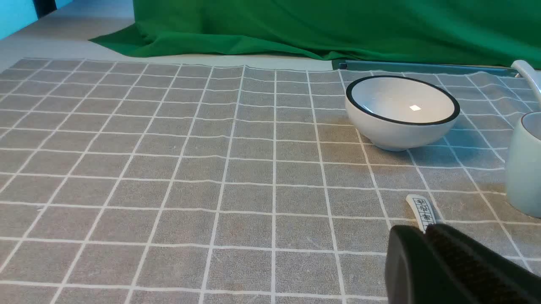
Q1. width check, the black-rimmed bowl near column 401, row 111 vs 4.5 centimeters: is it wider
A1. Yes

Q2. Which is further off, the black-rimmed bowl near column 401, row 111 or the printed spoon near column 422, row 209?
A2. The black-rimmed bowl

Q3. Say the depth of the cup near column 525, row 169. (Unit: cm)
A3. 31.7 centimeters

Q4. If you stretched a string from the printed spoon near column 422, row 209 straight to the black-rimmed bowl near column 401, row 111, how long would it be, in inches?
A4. 5.8 inches

